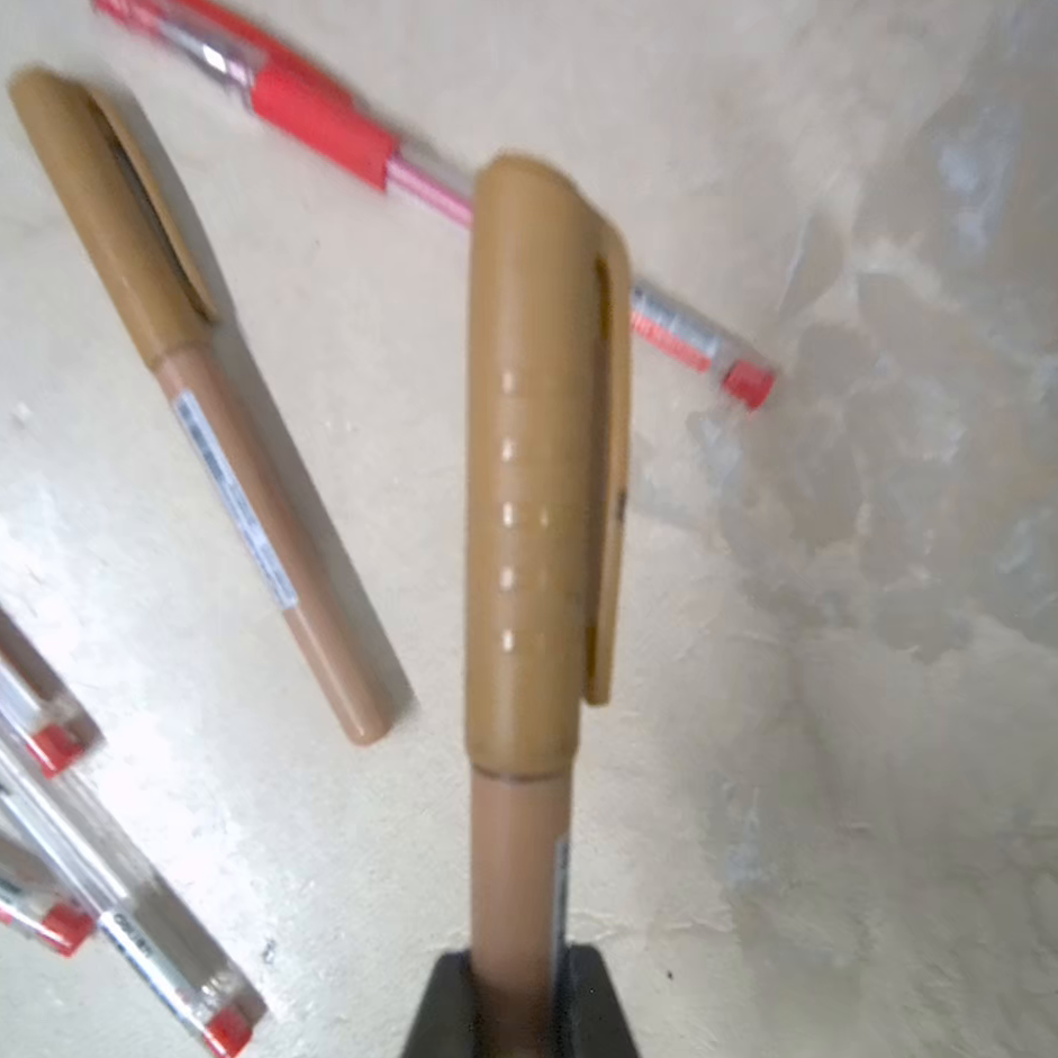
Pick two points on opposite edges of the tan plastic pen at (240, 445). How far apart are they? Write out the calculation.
Real span ≈ 13.6 cm
Edges: (46, 70), (387, 730)
Apparent span = √((387 − 46)² + (730 − 70)²) = 743 px
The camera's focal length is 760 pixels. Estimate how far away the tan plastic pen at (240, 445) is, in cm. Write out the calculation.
Depth = focal length × real span ÷ apparent span = 760 × 13.6 ÷ 743 = 13.9 cm
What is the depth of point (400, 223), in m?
0.155
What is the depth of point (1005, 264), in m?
0.154
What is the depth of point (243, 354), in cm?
15.7
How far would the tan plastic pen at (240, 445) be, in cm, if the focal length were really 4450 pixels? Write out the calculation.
Depth = focal length × real span ÷ apparent span = 4450 × 13.6 ÷ 743 = 81.5 cm
